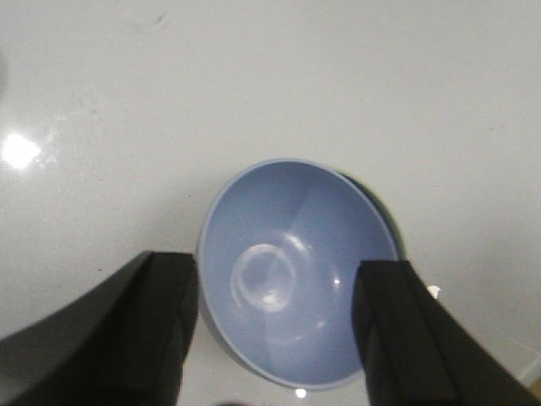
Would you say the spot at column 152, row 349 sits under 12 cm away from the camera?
yes

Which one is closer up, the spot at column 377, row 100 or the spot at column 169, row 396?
spot at column 169, row 396

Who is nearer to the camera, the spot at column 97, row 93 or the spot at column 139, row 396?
spot at column 139, row 396

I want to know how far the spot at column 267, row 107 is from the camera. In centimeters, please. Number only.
36.0

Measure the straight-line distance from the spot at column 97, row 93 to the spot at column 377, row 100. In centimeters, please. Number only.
21.8

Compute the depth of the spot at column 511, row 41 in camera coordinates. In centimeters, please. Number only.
39.5

